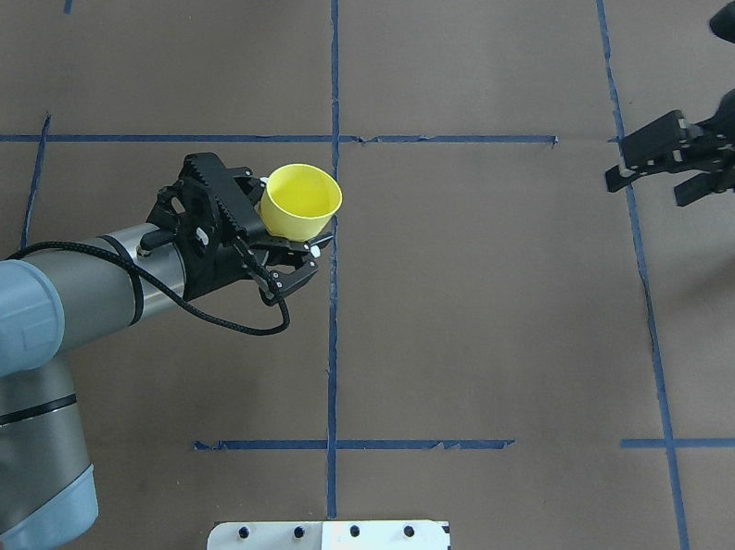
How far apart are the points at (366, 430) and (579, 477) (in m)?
0.250
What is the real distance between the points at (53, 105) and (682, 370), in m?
0.899
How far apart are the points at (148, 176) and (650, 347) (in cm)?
68.0
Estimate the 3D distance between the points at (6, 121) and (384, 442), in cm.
66.6
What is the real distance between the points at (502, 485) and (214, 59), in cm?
68.2
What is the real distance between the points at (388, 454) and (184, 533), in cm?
24.3
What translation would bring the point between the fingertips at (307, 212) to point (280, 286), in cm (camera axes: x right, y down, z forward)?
-1.8, 6.7, -9.0
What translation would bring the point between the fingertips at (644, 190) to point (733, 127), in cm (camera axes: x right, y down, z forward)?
1.6, -4.6, -12.0
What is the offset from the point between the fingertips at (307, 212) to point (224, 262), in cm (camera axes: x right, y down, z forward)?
-6.3, 4.3, -12.1
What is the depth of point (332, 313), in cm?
81.0
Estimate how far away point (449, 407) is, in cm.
77.1
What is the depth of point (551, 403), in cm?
77.5
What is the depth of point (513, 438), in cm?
76.1
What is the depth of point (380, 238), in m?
0.851
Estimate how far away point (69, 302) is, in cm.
45.4
